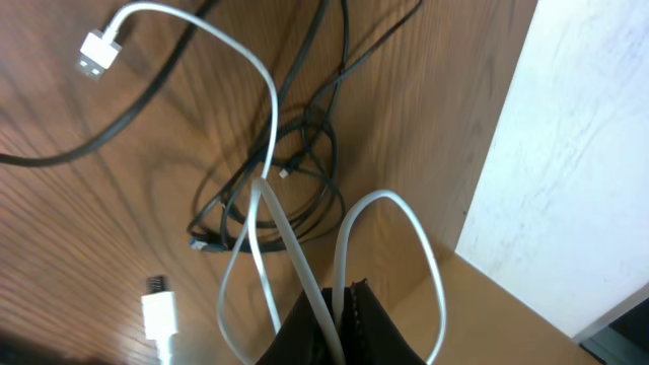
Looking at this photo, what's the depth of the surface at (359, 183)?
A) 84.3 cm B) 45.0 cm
B
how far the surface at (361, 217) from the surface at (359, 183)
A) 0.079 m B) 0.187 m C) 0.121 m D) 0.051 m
A
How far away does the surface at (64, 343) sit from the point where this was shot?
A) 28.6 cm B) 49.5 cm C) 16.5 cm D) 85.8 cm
A
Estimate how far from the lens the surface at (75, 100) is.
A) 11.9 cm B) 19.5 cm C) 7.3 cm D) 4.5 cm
B
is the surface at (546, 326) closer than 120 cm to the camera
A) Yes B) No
A
